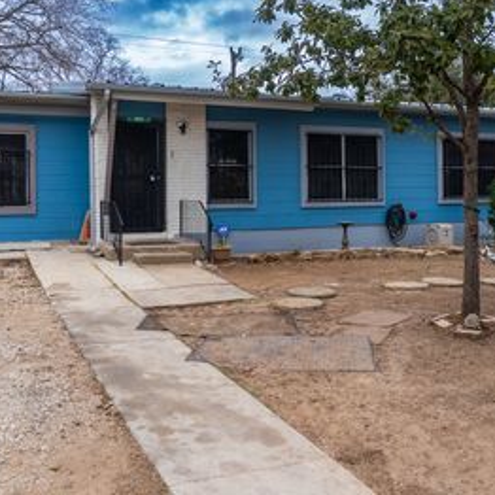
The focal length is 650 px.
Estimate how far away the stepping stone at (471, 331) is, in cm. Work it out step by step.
Endpoints: (452, 330), (485, 335)
True size ≈ 28.4 cm
Size in the image = √((485 - 452)² + (335 - 330)²) = 33 px
Distance = focal length · true size / size in the image = 650 · 28.4 / 33 = 559.4 cm
